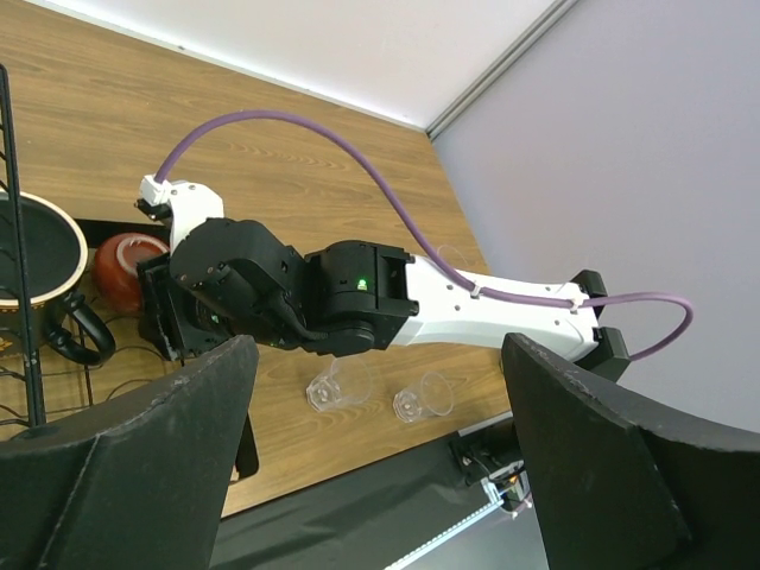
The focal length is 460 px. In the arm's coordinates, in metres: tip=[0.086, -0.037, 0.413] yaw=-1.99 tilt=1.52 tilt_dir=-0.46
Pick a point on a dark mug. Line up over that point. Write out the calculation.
Dark mug: at (54, 238)
Where the gripper would land: (106, 512)
Error right in the picture ≈ -0.117 m
Error up in the picture ≈ 0.170 m
Picture right, in the arm's axes = (cos(yaw), sin(yaw)) = (cos(-1.99), sin(-1.99)) = (-0.407, -0.913)
Picture up, in the arm's axes = (-sin(yaw), cos(yaw)) = (0.913, -0.407)
Move = error right * picture right + error up * picture up = -0.117 * (-0.407, -0.913) + 0.170 * (0.913, -0.407) = (0.203, 0.038) m
Target = tip + move = (0.086, -0.037) + (0.203, 0.038) = (0.289, 0.001) m
Distance to move = sqrt(0.203^2 + 0.038^2) = 0.207 m
Lined up before moving (within 0.02 m)? 0.207 >= 0.02, so no
